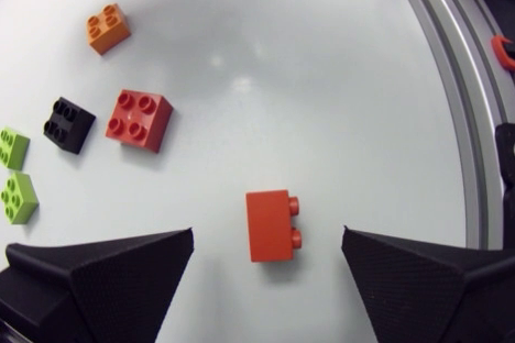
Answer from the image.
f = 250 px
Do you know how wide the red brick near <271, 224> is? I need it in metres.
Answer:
0.020 m
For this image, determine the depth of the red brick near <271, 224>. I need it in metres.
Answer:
0.107 m
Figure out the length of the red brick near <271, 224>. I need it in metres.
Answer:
0.032 m
